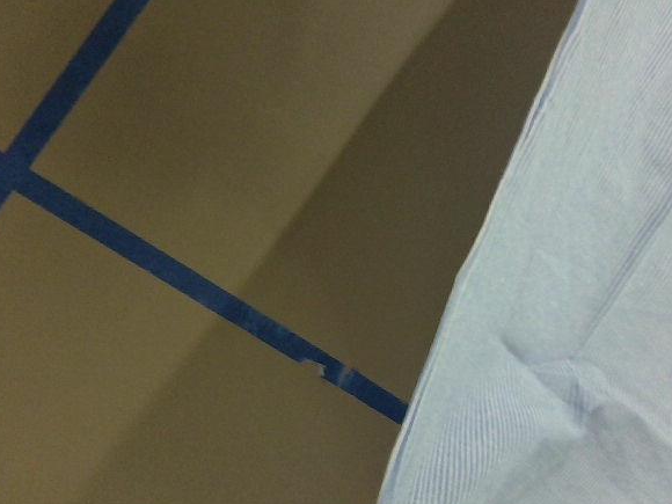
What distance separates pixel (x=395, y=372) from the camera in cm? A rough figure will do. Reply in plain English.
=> Roughly 24cm from the viewpoint.
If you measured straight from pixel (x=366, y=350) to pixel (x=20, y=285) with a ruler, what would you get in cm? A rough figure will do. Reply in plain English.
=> ~14cm
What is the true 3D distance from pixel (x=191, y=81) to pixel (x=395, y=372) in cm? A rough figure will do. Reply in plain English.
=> My estimate is 15cm.
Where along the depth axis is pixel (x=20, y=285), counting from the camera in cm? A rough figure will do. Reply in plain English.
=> The depth is 21cm.
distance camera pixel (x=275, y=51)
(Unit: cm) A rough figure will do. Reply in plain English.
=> Pixel (x=275, y=51) sits about 22cm away.
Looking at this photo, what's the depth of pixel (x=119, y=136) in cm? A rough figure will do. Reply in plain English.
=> I'd estimate 21cm.
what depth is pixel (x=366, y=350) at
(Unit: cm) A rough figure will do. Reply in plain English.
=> Estimated at 24cm.
